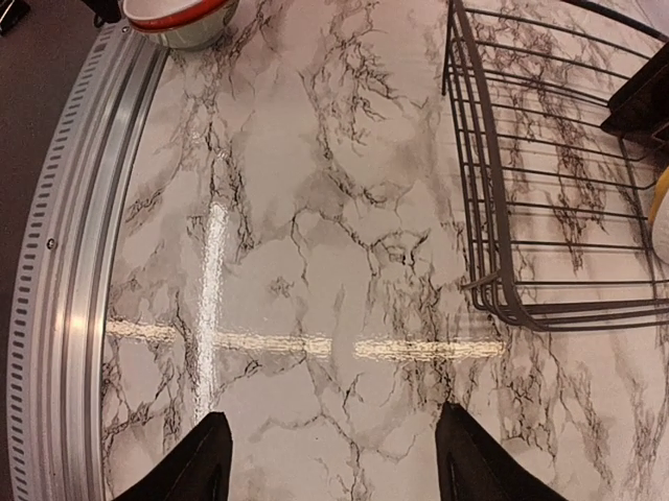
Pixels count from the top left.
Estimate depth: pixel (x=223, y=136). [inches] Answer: 11.5 in from the camera.
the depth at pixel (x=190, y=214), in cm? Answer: The camera is 27.3 cm from pixel (x=190, y=214).
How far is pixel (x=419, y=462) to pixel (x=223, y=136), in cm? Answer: I'd say 30.0 cm.
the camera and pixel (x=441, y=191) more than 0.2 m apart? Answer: yes
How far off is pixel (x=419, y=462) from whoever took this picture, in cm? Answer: 21.6 cm or so.
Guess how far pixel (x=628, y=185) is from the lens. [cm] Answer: The camera is 26.5 cm from pixel (x=628, y=185).
